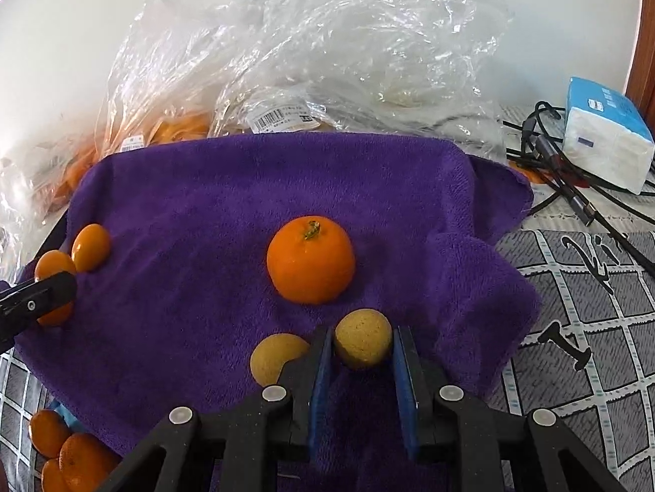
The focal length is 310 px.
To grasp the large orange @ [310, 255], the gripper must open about 4 cm.
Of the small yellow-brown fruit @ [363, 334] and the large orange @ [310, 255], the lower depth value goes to the small yellow-brown fruit.
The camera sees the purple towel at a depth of 14 cm.
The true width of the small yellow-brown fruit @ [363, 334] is 2 cm.
